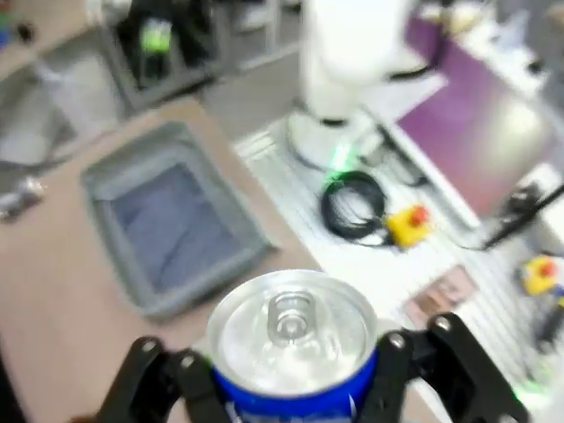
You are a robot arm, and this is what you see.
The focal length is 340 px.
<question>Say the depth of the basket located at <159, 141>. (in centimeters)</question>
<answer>59.6cm</answer>
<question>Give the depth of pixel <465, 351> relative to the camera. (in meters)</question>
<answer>0.089m</answer>
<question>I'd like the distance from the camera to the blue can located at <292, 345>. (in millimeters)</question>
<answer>96mm</answer>
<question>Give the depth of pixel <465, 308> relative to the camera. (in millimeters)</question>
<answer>665mm</answer>
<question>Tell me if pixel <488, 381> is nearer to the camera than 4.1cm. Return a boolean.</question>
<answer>false</answer>
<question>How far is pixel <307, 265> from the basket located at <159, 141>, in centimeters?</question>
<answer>34.3cm</answer>
